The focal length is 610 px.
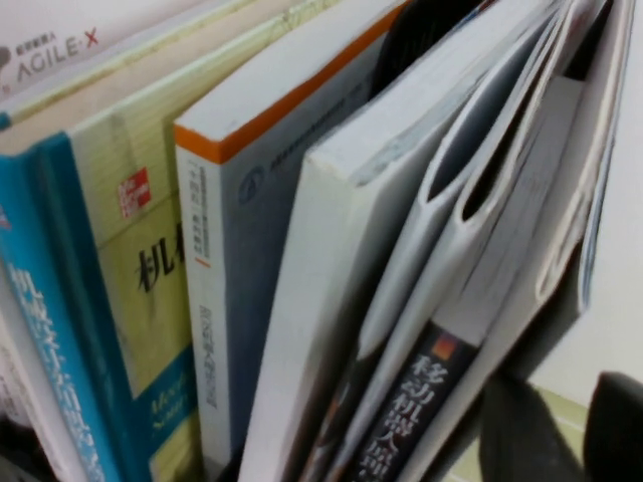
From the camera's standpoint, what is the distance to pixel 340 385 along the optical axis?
180 millimetres

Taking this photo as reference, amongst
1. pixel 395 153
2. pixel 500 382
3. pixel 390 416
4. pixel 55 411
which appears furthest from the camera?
pixel 55 411

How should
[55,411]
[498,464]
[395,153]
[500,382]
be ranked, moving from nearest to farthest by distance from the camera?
[498,464] < [500,382] < [395,153] < [55,411]

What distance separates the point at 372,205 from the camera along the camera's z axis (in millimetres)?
139

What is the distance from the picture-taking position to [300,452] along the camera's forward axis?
21.0cm

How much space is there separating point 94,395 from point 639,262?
0.917ft

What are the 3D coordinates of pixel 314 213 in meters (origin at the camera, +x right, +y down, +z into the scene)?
(0.000, -0.008, 0.144)

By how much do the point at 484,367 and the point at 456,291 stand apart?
0.066 ft

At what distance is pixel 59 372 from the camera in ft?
0.68

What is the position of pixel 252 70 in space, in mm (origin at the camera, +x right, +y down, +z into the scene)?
(-22, -65, 221)

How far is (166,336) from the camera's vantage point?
23.8 cm

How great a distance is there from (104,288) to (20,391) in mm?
67

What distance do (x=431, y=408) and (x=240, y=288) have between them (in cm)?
9.2

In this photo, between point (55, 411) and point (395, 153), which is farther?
point (55, 411)

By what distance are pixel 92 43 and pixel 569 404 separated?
1.208 feet

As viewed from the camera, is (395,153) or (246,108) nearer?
(395,153)

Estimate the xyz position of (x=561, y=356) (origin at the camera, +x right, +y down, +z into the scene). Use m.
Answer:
(0.160, 0.070, 0.396)

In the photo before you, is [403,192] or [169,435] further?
[169,435]

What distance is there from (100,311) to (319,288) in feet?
0.28

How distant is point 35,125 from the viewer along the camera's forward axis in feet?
0.55

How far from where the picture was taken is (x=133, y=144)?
18.5 centimetres

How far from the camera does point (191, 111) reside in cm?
19.7

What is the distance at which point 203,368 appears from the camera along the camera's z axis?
10.07 inches
